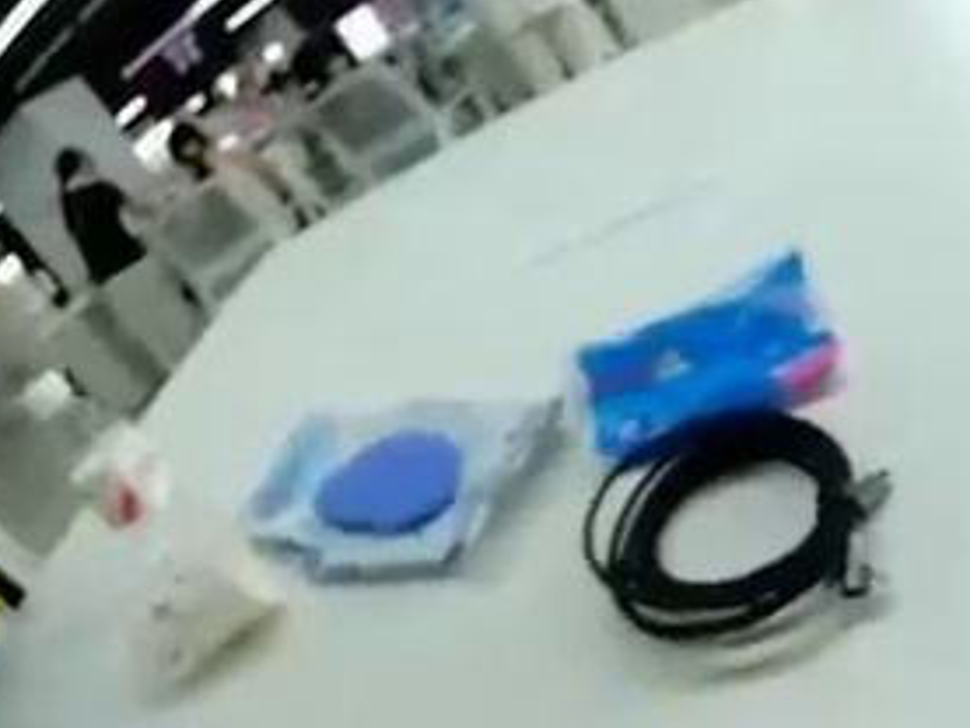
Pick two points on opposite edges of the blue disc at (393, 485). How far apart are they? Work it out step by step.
Real span ≈ 8.7 cm
Endpoints: (331, 523), (457, 447)
Span in the image = √((457 - 331)² + (523 - 447)²) = 147 px
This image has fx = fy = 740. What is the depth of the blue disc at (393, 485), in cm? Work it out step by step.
Distance = focal length · real span / span in the image = 740 · 8.7 / 147 = 43.8 cm
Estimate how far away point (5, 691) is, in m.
0.579
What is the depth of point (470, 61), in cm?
288.2
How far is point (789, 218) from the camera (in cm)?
39.9
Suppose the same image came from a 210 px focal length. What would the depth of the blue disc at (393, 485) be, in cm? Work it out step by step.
Distance = focal length · real span / span in the image = 210 · 8.7 / 147 = 12.4 cm
